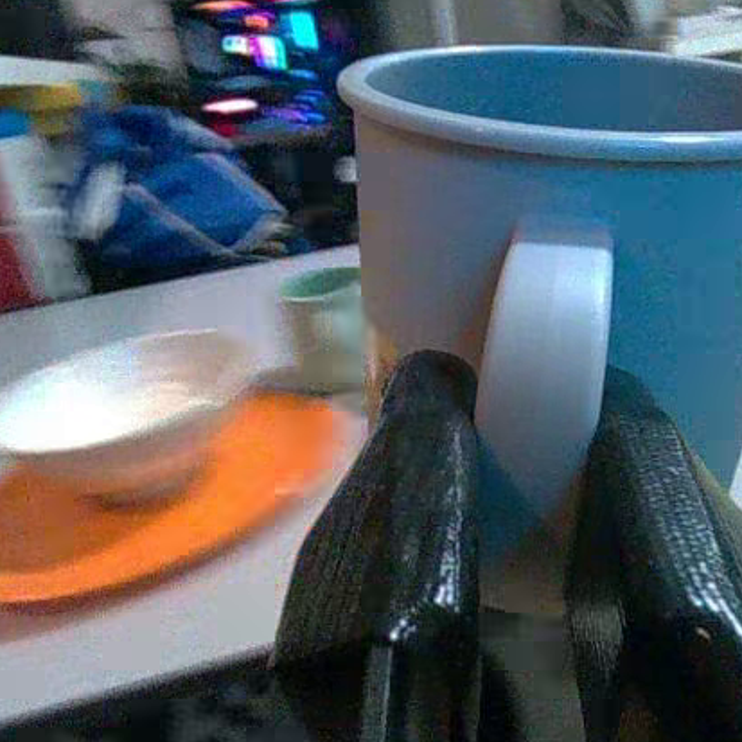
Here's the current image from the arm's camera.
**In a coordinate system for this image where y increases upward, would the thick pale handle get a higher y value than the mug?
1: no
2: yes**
1

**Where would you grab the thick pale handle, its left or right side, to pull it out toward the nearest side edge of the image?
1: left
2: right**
2

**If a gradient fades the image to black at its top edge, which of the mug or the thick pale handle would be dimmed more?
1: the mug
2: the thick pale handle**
1

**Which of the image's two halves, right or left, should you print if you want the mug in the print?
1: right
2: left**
1

